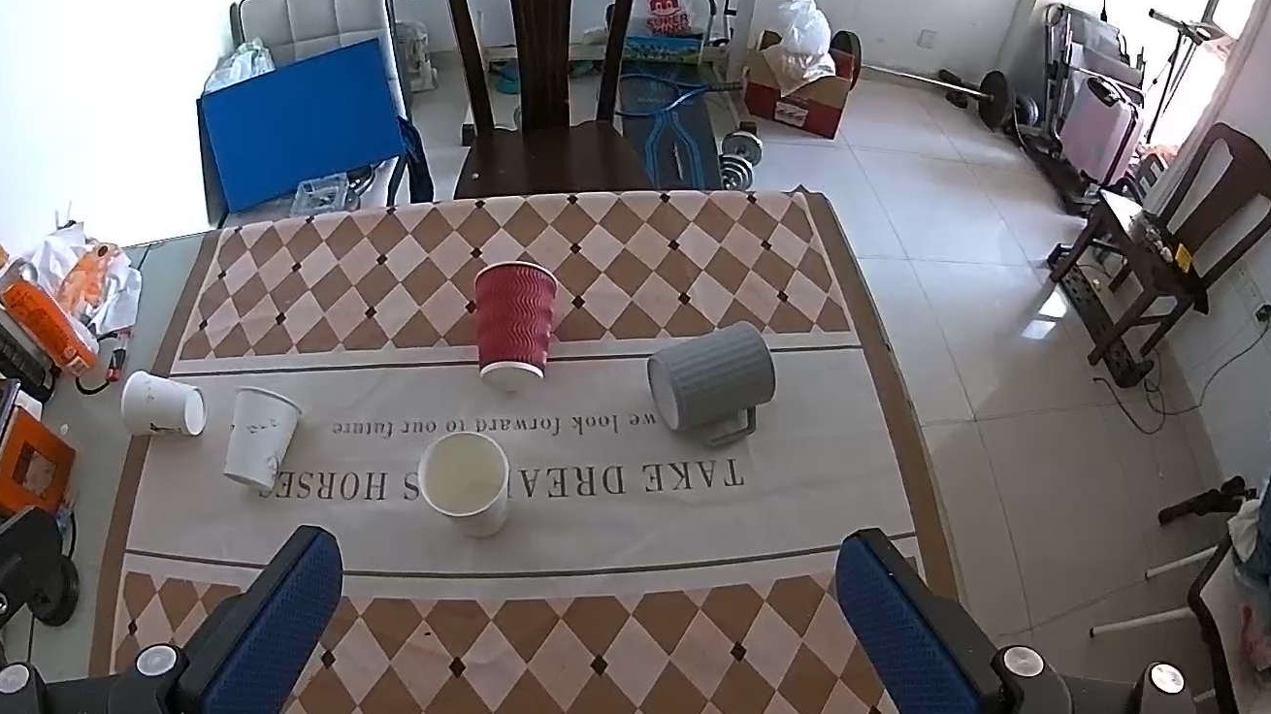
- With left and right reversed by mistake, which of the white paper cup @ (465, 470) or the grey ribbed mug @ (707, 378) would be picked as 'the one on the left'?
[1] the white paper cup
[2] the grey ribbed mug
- [2]
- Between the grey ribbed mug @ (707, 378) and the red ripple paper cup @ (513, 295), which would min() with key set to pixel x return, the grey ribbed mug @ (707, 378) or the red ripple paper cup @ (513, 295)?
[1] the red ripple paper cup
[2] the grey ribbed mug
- [1]
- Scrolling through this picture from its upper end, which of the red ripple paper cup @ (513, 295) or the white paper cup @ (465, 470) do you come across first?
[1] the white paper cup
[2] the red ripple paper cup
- [2]
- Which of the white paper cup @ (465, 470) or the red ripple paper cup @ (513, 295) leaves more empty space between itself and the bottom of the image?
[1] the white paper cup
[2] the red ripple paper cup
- [2]
